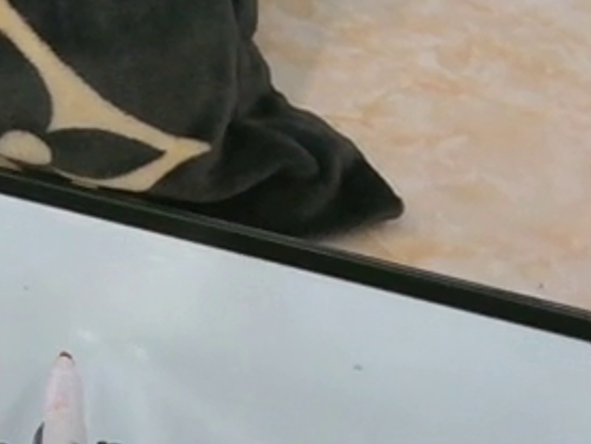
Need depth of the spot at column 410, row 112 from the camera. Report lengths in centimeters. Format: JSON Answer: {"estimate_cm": 54.4}
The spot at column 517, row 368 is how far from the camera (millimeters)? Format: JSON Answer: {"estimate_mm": 205}
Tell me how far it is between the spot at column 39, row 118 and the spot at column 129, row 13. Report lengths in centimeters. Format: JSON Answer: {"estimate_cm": 6.0}
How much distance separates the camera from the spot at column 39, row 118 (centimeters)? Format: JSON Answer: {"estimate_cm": 40.5}
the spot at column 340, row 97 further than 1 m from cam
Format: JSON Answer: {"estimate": false}
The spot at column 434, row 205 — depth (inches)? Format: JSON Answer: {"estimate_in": 19.6}
